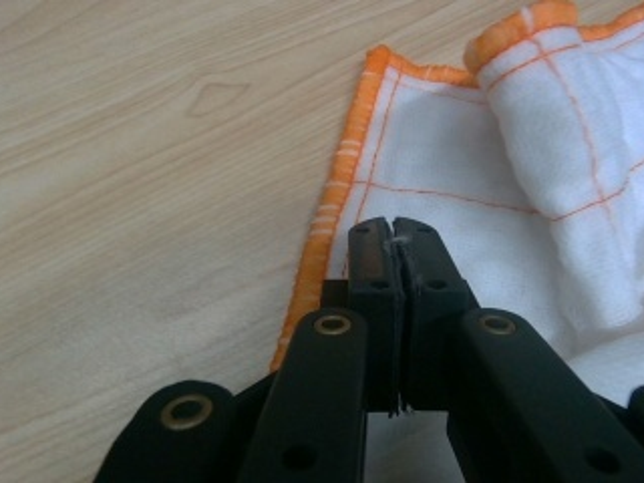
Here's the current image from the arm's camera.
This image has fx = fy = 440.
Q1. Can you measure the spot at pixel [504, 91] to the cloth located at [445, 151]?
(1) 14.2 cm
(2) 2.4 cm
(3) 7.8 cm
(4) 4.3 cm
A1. 2

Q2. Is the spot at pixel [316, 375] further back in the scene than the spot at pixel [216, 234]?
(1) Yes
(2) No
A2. 2

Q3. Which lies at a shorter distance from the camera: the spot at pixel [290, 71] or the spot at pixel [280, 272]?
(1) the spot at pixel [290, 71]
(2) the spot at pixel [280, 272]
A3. 2

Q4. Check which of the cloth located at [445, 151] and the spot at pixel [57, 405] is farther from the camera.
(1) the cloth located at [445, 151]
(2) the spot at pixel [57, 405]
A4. 1

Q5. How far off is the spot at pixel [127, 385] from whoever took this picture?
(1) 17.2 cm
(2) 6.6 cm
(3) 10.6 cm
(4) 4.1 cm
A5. 3

